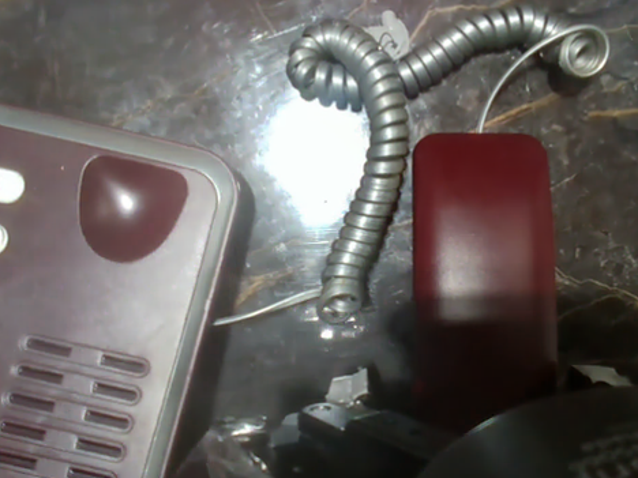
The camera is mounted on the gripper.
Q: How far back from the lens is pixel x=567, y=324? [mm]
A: ~233 millimetres
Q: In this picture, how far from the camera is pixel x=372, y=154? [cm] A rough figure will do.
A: ~22 centimetres
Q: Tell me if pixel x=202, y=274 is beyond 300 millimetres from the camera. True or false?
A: False
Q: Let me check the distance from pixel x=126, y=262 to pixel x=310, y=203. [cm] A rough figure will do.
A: ~7 centimetres
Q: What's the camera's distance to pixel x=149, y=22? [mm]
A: ~244 millimetres
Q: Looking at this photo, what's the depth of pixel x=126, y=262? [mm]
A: ~211 millimetres
